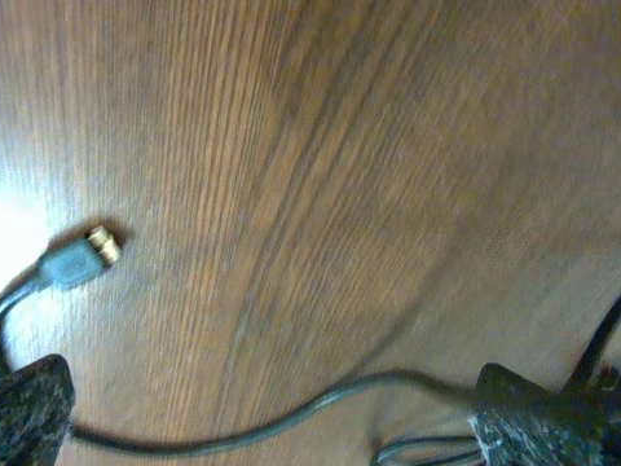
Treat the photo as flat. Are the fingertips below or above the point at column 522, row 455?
above
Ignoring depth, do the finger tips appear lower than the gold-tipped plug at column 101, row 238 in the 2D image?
yes
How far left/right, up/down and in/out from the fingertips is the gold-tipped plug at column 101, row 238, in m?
0.063 meters left, then 0.005 meters up, then 0.062 meters forward
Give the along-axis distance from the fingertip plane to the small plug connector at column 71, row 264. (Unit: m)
0.058 meters
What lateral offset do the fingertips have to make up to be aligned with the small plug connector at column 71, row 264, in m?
0.074 meters left
